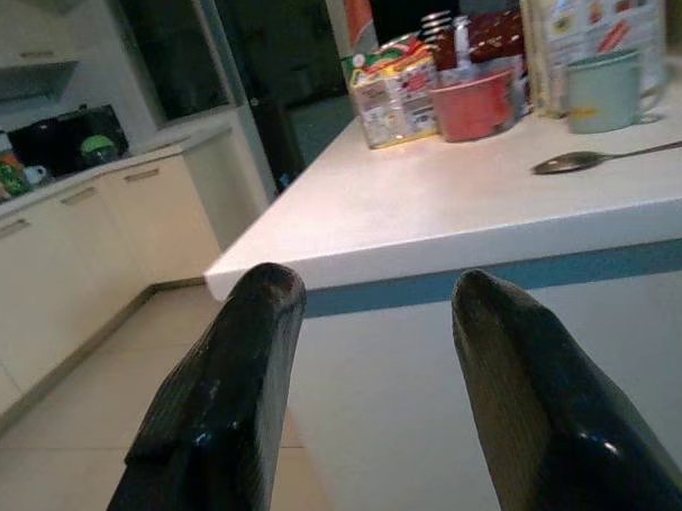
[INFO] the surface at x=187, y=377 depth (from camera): 7 cm
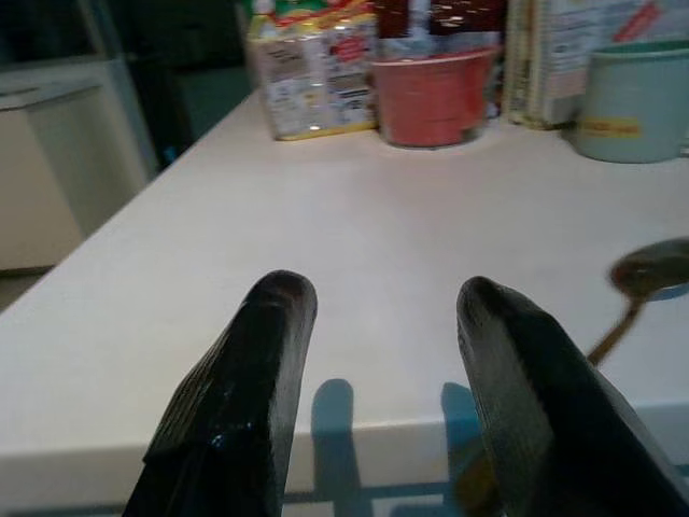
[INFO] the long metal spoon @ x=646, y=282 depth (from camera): 20 cm
